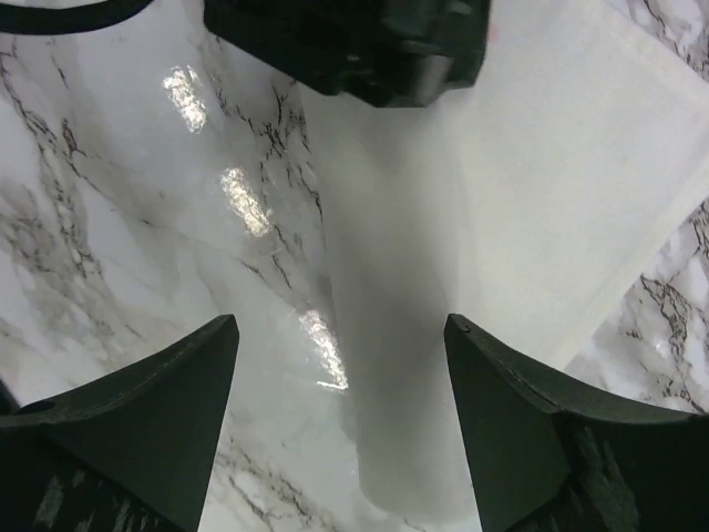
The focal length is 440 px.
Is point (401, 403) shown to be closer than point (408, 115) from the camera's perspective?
No

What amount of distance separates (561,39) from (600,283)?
0.347ft

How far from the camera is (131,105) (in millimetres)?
187

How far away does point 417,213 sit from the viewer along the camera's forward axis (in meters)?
0.190

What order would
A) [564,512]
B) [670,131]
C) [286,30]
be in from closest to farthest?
1. [564,512]
2. [286,30]
3. [670,131]

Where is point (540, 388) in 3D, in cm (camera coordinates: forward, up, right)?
(8.3, -2.3, 3.5)

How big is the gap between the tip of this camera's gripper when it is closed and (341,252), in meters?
0.055

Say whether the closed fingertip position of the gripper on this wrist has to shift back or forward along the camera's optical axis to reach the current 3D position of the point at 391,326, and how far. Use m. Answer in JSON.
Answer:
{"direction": "forward", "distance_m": 0.053}

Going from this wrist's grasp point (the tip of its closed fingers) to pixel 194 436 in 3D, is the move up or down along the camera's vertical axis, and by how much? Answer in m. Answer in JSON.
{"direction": "down", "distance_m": 0.023}

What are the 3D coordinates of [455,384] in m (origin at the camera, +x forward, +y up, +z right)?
(0.136, -0.036, 0.031)

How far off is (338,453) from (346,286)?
0.088 metres

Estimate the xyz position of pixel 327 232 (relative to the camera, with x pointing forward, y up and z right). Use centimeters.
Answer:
(19.6, 1.6, -1.4)

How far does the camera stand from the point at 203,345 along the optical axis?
117 mm

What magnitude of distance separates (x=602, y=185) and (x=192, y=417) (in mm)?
183

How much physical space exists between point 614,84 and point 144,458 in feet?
0.686

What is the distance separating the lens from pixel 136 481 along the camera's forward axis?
0.270 ft

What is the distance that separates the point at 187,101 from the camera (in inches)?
7.33

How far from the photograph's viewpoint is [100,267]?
20.4 cm

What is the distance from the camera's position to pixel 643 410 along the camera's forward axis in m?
0.069

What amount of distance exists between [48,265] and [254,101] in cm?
12.6

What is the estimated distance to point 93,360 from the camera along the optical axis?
0.214 meters

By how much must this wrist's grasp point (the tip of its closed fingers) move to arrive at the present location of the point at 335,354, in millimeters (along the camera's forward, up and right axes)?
(59, -21, -5)

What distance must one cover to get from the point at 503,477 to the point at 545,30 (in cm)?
17.0

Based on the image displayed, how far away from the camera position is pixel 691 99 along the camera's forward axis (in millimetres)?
179

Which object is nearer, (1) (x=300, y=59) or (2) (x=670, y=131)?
(1) (x=300, y=59)

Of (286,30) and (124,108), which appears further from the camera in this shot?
(124,108)

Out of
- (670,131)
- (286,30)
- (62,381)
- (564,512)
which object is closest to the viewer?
(564,512)
